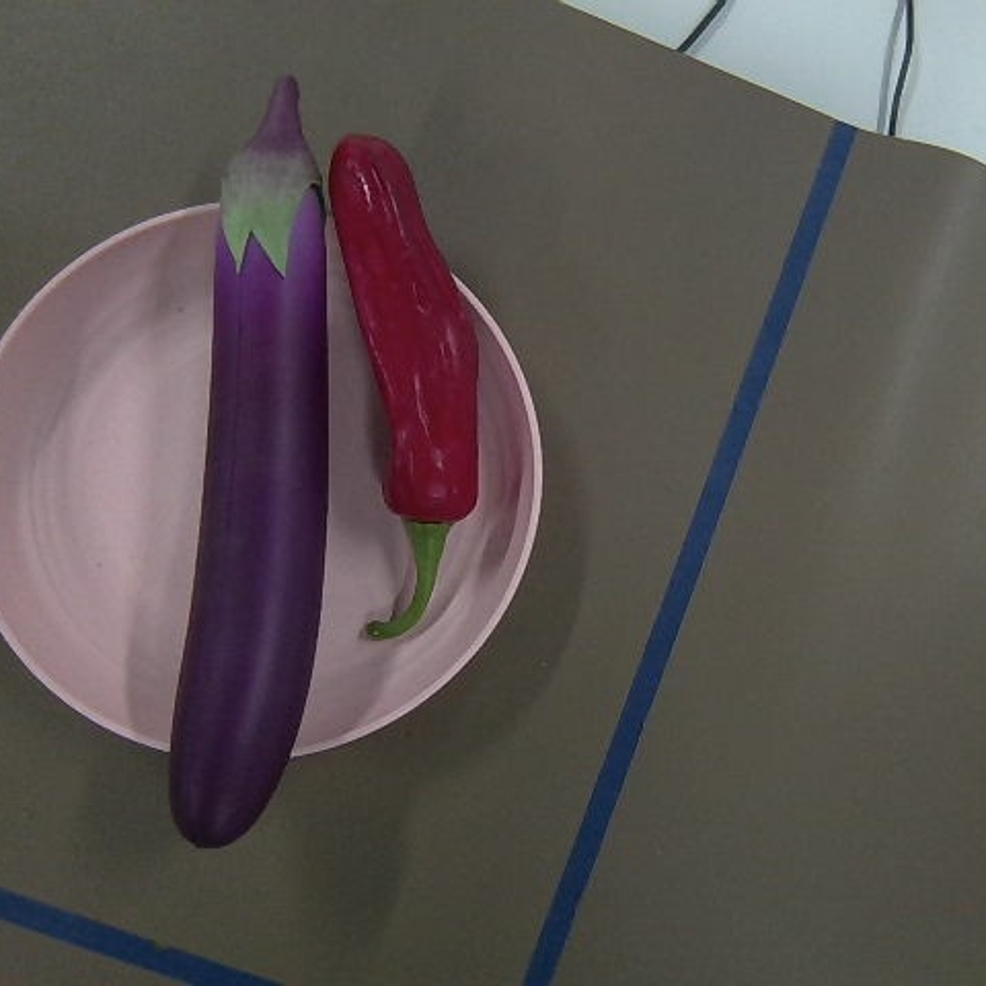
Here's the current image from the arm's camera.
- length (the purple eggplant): 9.7 in.
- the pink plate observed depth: 14.0 in.
